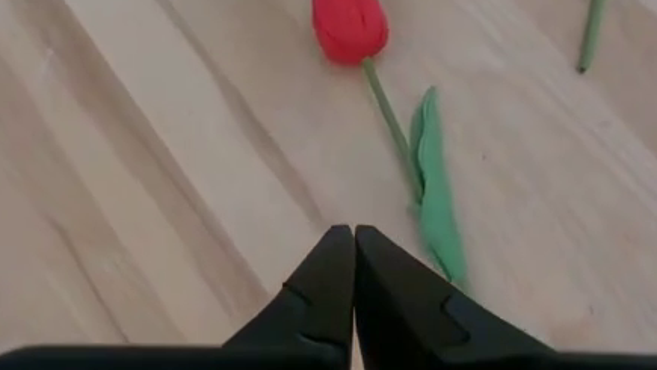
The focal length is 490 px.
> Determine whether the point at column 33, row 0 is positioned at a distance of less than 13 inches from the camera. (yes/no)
Yes
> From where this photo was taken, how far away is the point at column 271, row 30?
24.8 centimetres
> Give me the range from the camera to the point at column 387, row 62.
24.3 centimetres
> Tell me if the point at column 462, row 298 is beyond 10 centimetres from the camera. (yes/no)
No
